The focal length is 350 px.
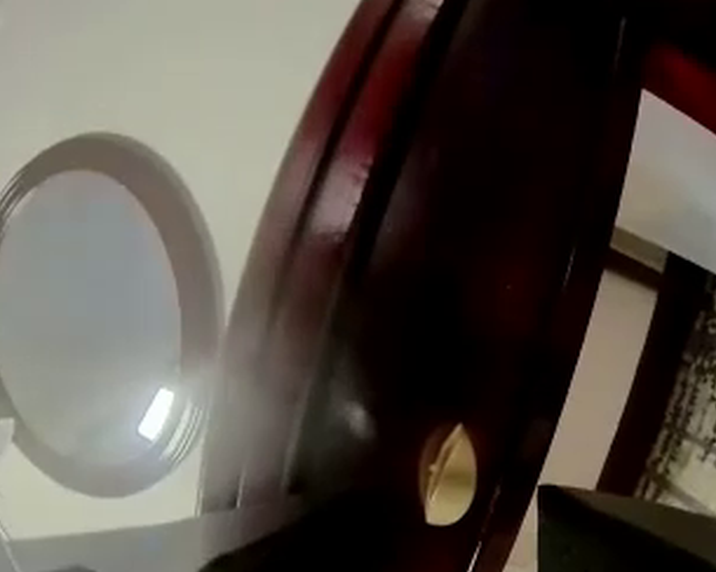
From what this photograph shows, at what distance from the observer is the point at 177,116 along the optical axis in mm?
715

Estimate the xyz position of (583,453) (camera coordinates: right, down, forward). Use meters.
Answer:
(0.509, 0.400, 0.661)

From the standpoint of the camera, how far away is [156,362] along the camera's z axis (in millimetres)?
720

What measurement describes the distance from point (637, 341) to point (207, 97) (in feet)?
3.57

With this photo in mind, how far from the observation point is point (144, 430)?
0.72 m

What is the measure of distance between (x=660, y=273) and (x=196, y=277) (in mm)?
1000

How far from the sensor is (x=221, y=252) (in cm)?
70.6

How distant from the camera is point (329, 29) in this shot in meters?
0.67

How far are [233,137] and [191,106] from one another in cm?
13.0

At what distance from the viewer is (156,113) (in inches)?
28.40

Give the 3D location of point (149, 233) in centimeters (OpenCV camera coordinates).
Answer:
(-43.0, -10.8, 71.9)

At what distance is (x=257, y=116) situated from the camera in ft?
2.28

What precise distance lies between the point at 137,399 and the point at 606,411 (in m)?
1.05

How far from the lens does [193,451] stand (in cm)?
71.9

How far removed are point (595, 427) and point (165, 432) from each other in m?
0.96

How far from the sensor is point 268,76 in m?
0.69

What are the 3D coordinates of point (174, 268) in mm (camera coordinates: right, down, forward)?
(-364, -37, 707)

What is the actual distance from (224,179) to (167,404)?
0.46 m
